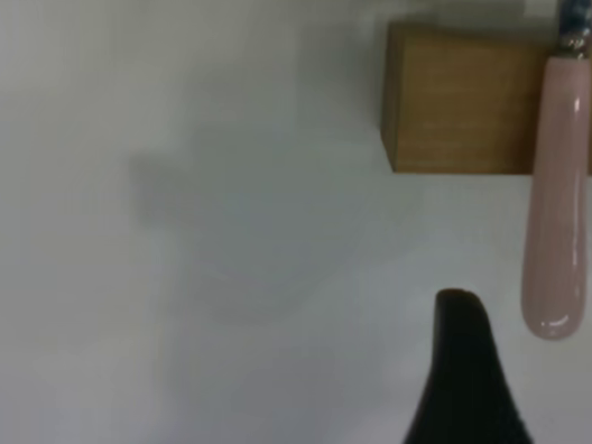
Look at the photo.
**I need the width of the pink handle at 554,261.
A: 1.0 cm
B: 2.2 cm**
A

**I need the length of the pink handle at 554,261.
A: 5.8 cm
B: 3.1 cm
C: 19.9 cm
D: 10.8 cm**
A

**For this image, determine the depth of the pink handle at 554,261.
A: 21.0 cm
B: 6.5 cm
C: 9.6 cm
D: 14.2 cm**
D

